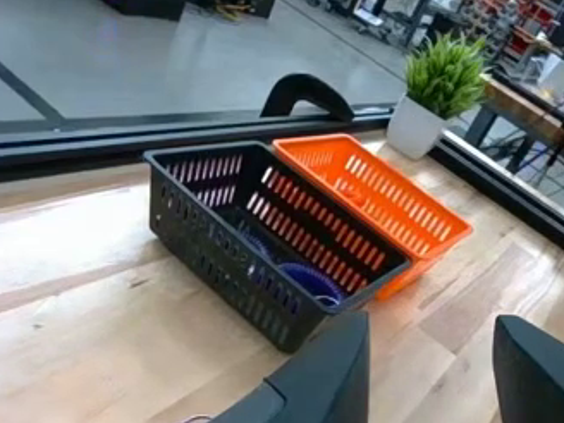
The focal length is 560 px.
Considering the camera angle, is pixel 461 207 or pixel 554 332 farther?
pixel 461 207

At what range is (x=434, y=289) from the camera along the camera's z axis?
1.533 ft

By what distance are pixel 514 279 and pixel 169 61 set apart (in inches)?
106.74

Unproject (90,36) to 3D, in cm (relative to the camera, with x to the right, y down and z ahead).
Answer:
(-86.4, -80.6, 286.0)

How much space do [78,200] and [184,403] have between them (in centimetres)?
16.9

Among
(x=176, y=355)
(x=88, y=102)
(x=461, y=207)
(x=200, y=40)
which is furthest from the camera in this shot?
(x=200, y=40)

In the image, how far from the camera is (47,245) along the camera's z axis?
345 mm

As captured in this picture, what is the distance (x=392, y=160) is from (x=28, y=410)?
53.5cm

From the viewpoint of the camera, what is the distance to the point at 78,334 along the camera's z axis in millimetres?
298

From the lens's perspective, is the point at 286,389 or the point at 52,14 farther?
the point at 52,14

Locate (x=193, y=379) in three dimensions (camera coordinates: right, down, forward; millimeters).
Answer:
(-44, 87, 297)

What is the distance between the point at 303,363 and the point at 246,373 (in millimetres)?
243

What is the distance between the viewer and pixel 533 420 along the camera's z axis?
0.255 ft

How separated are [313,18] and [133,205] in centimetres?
513.6

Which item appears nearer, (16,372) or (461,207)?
(16,372)

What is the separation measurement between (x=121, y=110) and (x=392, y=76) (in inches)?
102.37

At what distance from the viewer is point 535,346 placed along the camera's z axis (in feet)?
0.270

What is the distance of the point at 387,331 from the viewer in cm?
39.2

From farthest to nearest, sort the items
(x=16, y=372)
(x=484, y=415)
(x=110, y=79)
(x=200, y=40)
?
1. (x=200, y=40)
2. (x=110, y=79)
3. (x=484, y=415)
4. (x=16, y=372)

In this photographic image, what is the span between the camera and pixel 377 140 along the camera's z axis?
74.7 centimetres

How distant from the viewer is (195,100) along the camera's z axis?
8.892 feet

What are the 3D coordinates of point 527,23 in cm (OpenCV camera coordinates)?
(155.7, -121.1, 339.1)

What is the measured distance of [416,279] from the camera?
0.468 m
